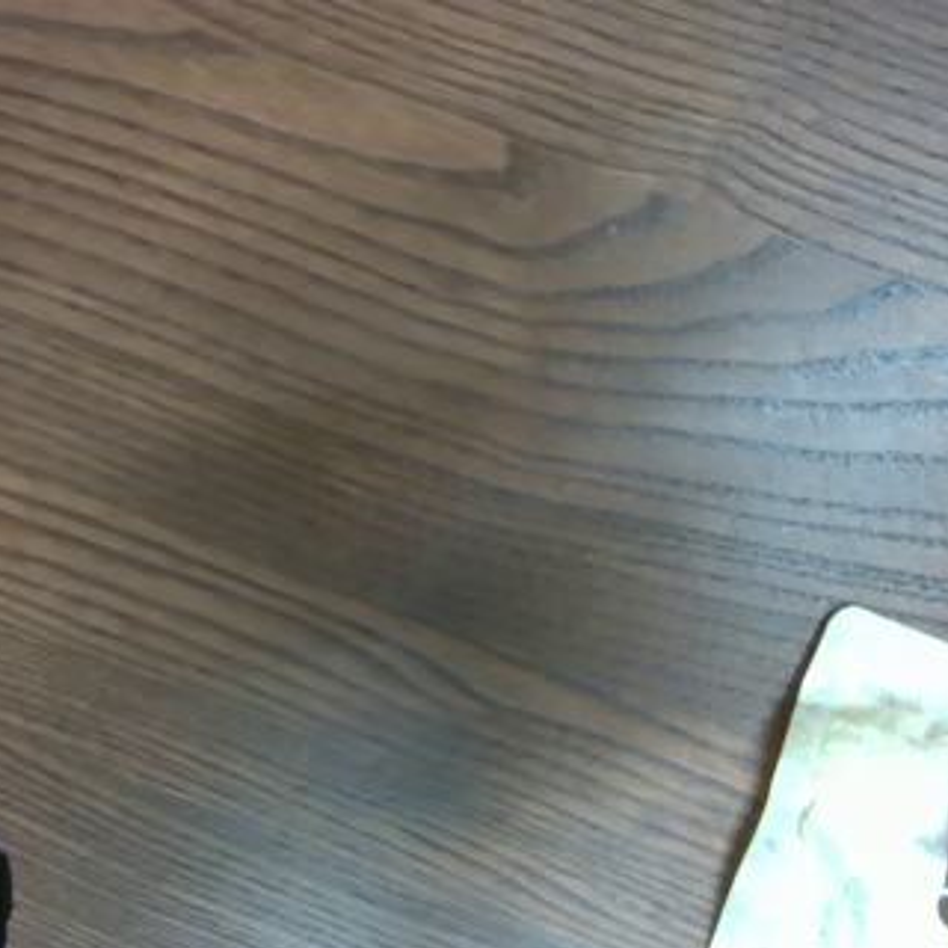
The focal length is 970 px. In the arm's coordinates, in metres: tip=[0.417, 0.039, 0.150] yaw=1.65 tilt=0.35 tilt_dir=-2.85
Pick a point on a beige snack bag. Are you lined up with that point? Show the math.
Beige snack bag: pixel (928, 736)
Going straight down, the gripper lands at: (547, 599)
Gap right in the image ≈ 0.096 m
Gap up in the image ≈ -0.033 m
Image right, in the arm's axes = (cos(yaw), sin(yaw)) = (cos(1.65), sin(1.65)) = (-0.079, 0.997)
Image up, in the arm's axes = (-sin(yaw), cos(yaw)) = (-0.997, -0.079)
Move = gap right × image right + gap up × image up = 0.096 × (-0.079, 0.997) + (-0.033) × (-0.997, -0.079) = (0.025, 0.098) m
Goal = tip + move = (0.417, 0.039) + (0.025, 0.098) = (0.442, 0.137) m
Length of the move = √(0.025² + 0.098²) = 0.101 m
Lined up (within 0.02 m)? 0.101 ≥ 0.02, so no
